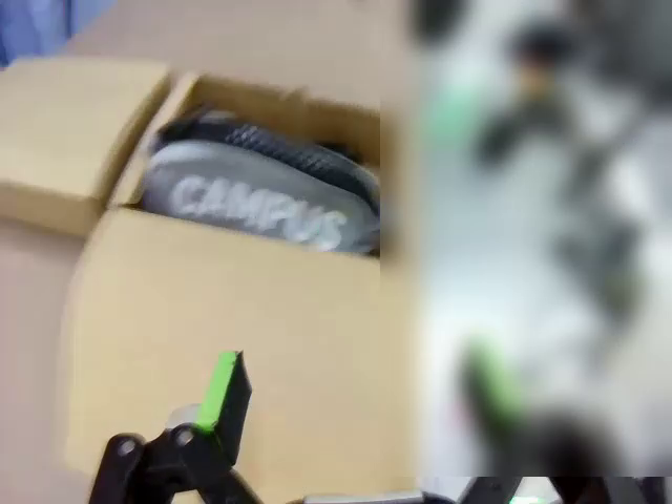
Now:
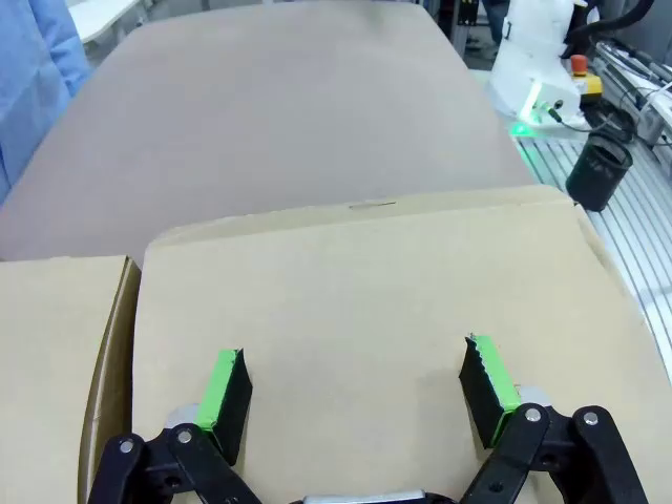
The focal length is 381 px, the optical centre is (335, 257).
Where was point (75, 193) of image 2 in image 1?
[125, 50]
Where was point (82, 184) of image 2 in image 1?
[131, 46]
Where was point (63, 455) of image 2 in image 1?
[117, 129]
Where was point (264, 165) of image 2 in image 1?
[250, 59]
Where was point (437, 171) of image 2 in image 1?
[353, 87]
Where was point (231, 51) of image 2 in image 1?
out of view
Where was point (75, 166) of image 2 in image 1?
[127, 35]
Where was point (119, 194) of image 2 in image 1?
[156, 56]
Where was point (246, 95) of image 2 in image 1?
[252, 18]
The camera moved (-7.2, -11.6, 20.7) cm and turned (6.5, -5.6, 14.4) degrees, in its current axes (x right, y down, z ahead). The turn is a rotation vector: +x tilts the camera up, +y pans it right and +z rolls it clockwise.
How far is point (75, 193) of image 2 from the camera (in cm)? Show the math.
Match in image 1: (125, 50)
Lens distortion: too large to triangulate
Depth ≈ 33.1 cm
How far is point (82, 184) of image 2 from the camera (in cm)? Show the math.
Match in image 1: (131, 46)
Lens distortion: too large to triangulate
Depth ≈ 33.9 cm
